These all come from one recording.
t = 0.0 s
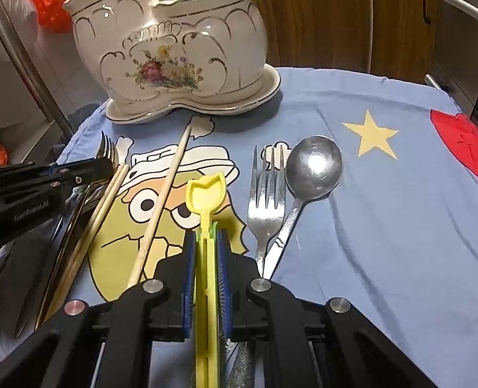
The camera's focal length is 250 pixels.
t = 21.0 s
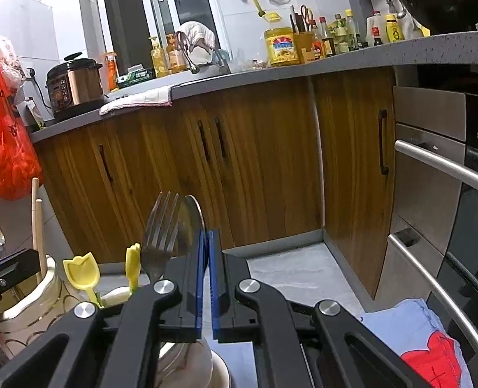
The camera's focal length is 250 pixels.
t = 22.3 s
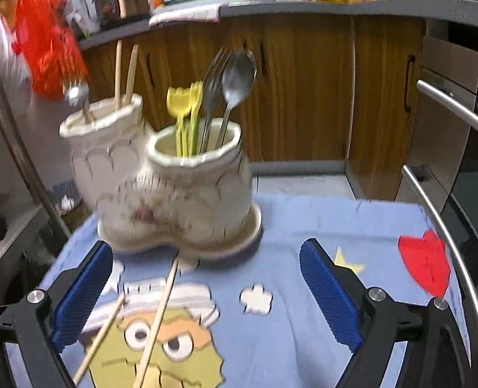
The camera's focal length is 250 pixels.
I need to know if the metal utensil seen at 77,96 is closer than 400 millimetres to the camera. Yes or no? Yes.
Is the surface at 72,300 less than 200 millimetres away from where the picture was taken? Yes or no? Yes.
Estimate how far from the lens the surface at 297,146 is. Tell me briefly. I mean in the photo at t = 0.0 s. It's 181 millimetres away.
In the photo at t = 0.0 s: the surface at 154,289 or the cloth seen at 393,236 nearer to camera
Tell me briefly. The surface at 154,289, by the look of it.
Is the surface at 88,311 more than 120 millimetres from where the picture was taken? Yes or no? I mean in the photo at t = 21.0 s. No.
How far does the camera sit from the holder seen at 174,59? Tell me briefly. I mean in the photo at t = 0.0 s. Roughly 171 millimetres from the viewpoint.
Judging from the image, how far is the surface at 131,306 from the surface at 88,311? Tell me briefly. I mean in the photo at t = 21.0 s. Around 14 millimetres.
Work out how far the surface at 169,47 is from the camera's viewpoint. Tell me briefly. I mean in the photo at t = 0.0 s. 164 millimetres or so.
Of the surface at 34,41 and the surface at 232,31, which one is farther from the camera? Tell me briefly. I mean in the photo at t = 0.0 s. My answer is the surface at 34,41.
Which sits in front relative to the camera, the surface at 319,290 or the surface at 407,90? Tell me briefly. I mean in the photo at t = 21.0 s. Going with the surface at 407,90.
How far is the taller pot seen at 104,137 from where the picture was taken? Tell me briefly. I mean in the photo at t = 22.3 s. 177 millimetres from the camera.
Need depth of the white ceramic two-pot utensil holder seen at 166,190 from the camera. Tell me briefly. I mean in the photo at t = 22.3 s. Approximately 197 millimetres.
